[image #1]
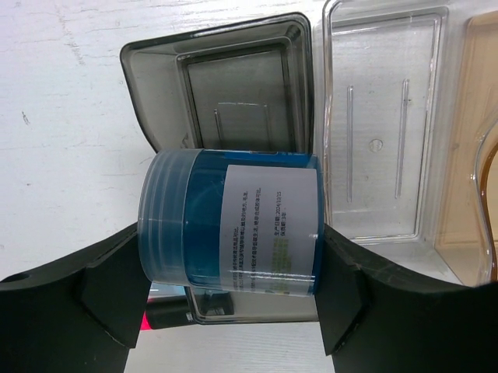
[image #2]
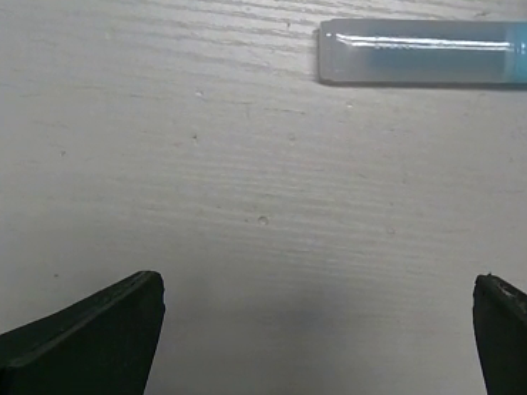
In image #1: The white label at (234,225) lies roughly 3.8 cm from the fingertips.
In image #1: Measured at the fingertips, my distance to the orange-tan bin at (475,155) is 16.4 cm.
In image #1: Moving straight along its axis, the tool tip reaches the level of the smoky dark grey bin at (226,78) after 9.0 cm.
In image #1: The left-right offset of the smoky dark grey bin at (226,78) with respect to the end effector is 0.5 cm to the left.
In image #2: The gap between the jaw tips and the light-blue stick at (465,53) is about 12.0 cm.
